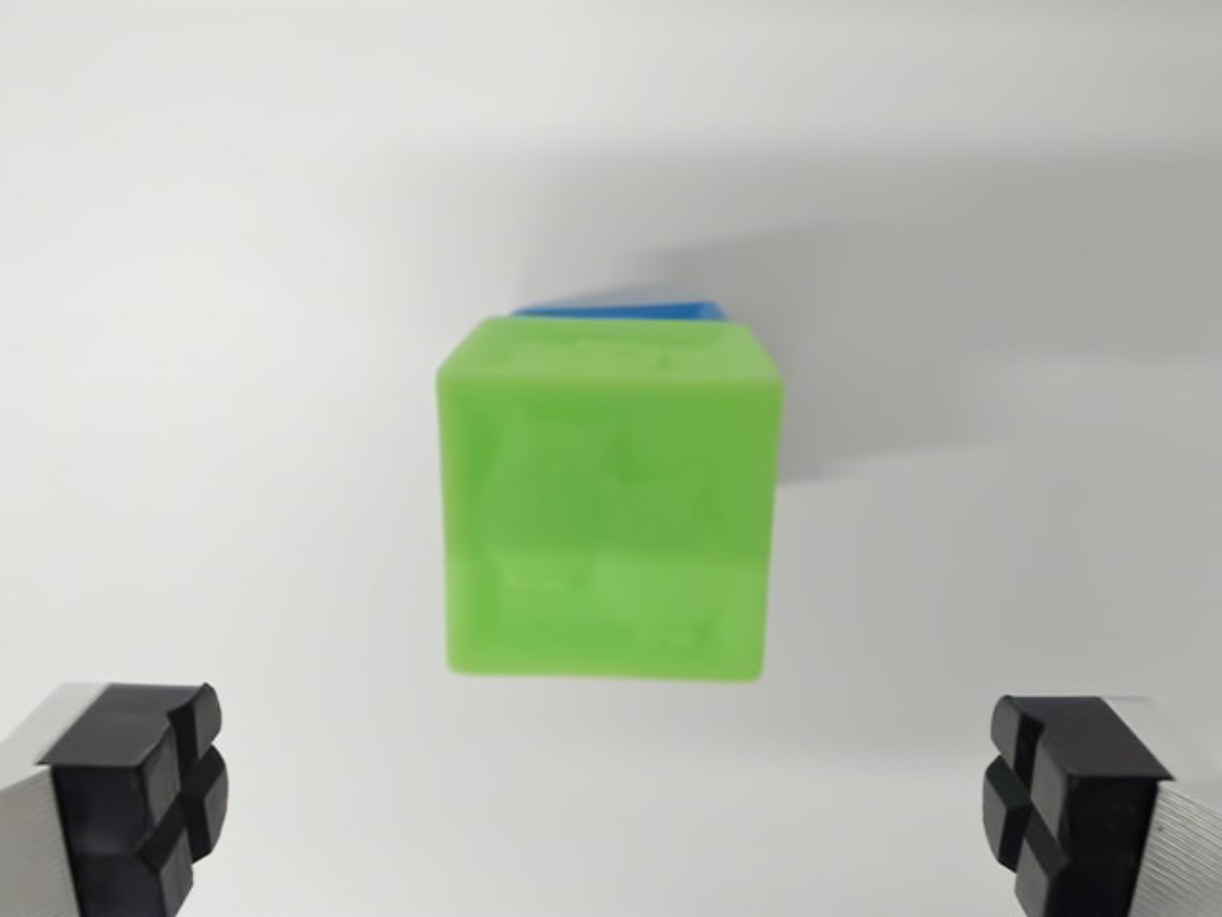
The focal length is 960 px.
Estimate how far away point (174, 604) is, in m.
0.278
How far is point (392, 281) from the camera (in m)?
0.252
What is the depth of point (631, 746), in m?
0.291
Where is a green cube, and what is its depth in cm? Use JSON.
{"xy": [608, 447], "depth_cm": 15.8}
